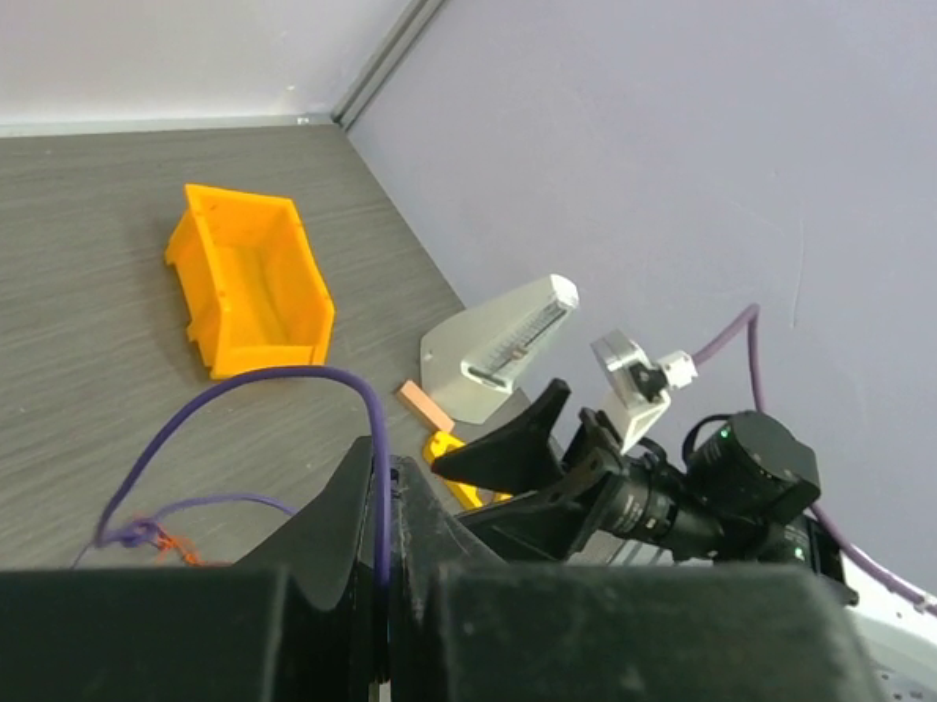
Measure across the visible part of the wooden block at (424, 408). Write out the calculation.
True size ≈ 7.2 cm
Edges: (402, 386), (446, 430)
Size in the image = √((446 − 402)² + (430 − 386)²) = 62 px
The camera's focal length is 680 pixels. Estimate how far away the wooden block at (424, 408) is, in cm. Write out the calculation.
Depth = focal length × true size / size in the image = 680 × 7.2 / 62 = 79.0 cm
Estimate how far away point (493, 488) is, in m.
0.541
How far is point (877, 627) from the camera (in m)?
0.468
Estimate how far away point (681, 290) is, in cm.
81.3
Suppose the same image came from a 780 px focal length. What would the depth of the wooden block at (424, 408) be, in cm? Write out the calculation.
Depth = focal length × true size / size in the image = 780 × 7.2 / 62 = 90.6 cm
